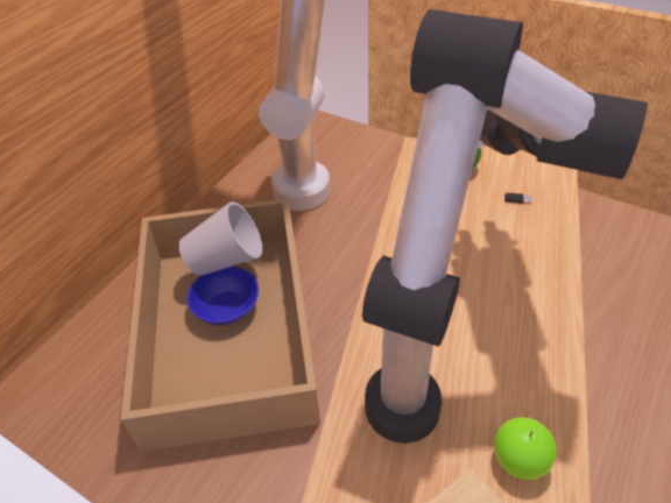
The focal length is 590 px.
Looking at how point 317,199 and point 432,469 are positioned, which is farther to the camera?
point 317,199

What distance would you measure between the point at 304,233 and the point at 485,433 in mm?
378

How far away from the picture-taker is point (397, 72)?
1.285 meters

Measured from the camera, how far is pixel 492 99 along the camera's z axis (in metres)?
0.438

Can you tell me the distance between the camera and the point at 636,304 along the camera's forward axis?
2.494 ft

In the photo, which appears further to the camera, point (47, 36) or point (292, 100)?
point (292, 100)

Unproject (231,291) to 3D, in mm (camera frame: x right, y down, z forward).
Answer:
(-141, 54, 791)

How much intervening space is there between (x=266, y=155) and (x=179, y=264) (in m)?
0.269

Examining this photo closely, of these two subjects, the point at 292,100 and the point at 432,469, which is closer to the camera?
the point at 432,469

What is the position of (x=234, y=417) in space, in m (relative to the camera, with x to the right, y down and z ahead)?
(-0.107, 0.176, 0.625)

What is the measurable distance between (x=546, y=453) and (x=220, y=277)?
44.6 cm

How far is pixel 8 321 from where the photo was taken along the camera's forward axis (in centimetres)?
73.2

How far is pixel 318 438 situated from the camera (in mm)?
653

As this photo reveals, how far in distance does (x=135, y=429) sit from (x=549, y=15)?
0.941 meters

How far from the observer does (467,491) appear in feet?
1.867

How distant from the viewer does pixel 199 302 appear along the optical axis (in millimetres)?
770

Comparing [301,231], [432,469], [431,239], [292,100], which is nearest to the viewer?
[431,239]

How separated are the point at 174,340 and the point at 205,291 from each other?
0.252 ft

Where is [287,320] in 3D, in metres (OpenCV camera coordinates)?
(-0.063, 0.089, 0.760)

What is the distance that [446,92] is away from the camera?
1.457 feet

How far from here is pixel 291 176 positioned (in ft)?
2.875

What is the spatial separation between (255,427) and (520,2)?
2.827 feet

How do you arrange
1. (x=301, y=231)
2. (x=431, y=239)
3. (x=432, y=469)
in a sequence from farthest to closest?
1. (x=301, y=231)
2. (x=432, y=469)
3. (x=431, y=239)
